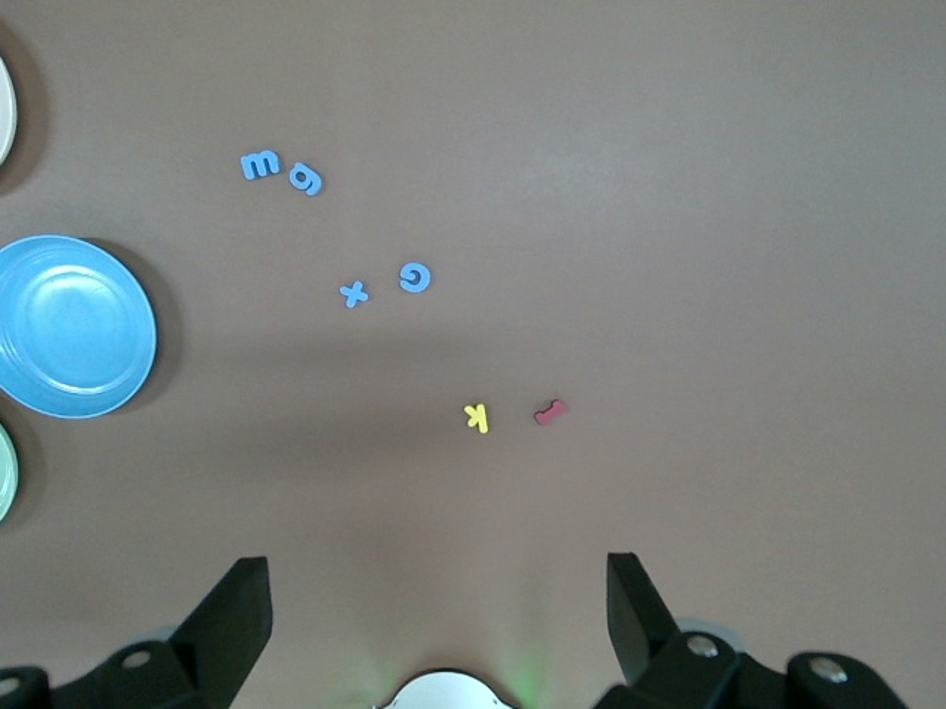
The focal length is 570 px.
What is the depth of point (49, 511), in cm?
67.8
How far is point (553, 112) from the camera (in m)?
0.58
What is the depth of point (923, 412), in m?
0.64
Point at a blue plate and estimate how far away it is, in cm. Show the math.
Position in the image: (67, 327)
Endpoints: (79, 240), (79, 418)
Size in the image = 418 - 240 = 178 px
Real size ~ 19.5 cm
Depth = focal length * real size / size in the image = 570 * 19.5 / 178 = 62.4 cm
